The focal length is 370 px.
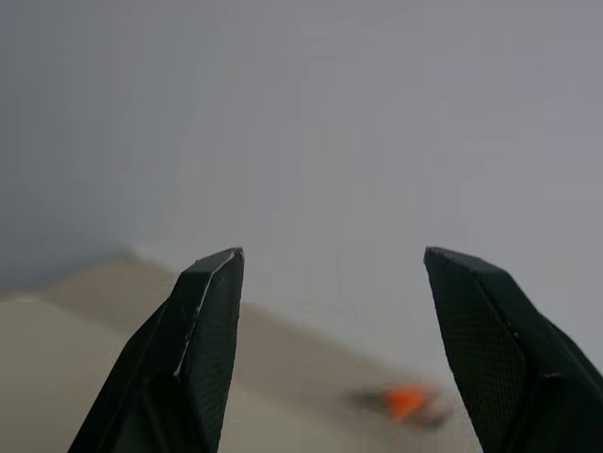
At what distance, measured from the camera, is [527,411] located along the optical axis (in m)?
0.06

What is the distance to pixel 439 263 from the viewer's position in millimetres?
97

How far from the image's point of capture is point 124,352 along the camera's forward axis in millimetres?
63

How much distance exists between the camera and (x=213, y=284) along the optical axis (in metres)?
0.07

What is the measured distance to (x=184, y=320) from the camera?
0.07 metres

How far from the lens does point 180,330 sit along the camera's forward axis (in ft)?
0.21

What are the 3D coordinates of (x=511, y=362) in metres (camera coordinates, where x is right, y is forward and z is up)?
(0.035, 0.062, -0.023)

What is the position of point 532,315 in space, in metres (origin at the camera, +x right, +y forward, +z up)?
(0.041, 0.066, -0.016)

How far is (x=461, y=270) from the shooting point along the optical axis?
8.1cm

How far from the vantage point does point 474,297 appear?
72mm

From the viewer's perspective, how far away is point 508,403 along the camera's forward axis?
0.205 feet
